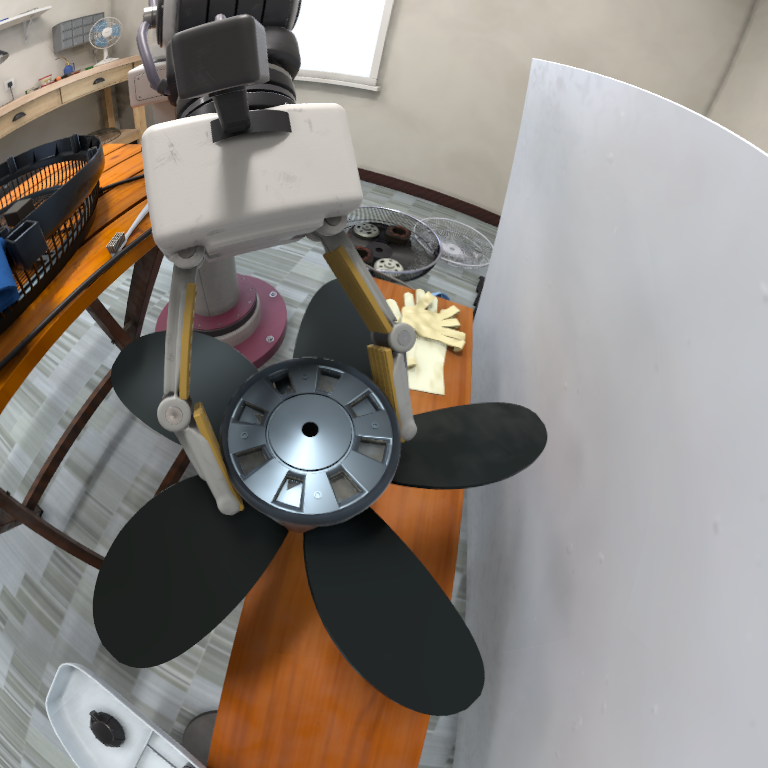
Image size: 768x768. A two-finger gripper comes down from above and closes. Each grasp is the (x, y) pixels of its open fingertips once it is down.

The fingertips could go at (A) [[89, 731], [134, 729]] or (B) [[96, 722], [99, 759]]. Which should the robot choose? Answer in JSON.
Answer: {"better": "A", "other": "finger_hits_object"}

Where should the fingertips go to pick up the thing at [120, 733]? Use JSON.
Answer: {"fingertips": [[90, 703], [127, 751]]}

